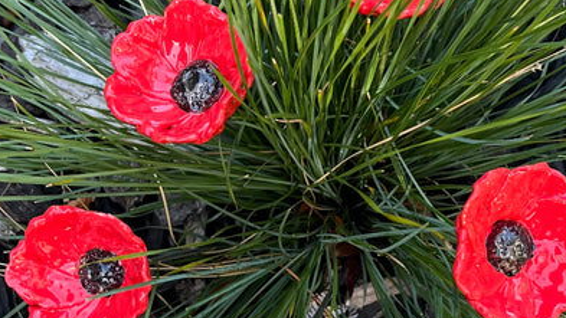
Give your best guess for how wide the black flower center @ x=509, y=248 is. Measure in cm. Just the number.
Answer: 2.7
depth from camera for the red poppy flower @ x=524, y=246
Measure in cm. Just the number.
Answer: 57.6
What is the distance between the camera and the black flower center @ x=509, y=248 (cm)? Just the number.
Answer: 57.4
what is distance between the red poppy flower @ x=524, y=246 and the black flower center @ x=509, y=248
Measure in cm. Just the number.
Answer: 0.8
